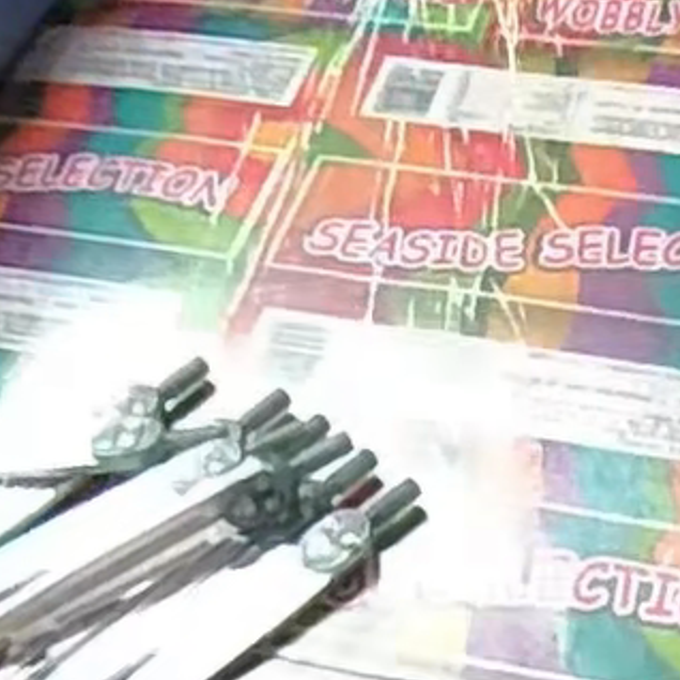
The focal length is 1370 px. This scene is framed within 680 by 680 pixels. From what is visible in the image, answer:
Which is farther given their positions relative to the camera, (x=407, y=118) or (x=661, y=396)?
(x=407, y=118)

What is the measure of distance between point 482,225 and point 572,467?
0.091m

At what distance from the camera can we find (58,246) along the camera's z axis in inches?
16.51

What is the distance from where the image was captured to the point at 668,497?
1.068 feet

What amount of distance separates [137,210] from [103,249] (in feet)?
0.055

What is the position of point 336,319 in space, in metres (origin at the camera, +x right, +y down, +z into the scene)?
(-0.001, -0.005, 0.383)

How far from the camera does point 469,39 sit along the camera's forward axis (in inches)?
18.01

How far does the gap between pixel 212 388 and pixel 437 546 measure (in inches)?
3.19

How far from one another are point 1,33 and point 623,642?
0.288 meters

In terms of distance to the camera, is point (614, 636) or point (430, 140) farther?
point (430, 140)

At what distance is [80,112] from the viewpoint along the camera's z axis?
457 millimetres

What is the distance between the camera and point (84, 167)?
43.8 centimetres

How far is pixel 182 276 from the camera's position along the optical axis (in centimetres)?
40.4

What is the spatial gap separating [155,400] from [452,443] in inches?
3.08

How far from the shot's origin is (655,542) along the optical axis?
317mm

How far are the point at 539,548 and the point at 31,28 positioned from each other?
263mm

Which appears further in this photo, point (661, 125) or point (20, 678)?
point (661, 125)

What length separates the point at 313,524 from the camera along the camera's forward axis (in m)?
0.324

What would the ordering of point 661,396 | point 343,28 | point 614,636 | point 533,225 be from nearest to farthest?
point 614,636
point 661,396
point 533,225
point 343,28

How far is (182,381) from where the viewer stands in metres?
0.367

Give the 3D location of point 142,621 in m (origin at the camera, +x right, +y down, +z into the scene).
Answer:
(-0.045, 0.065, 0.317)

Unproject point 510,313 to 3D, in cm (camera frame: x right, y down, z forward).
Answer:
(4.7, -0.7, 37.5)

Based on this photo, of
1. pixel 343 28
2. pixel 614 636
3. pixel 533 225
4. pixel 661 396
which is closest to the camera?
pixel 614 636
